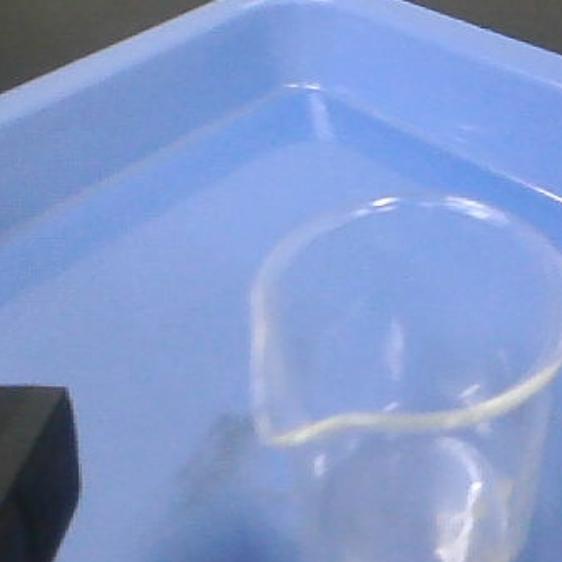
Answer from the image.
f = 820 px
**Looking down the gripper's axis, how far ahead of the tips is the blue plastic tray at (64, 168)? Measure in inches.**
Approx. 4.9 inches

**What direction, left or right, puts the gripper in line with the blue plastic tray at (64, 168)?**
Left

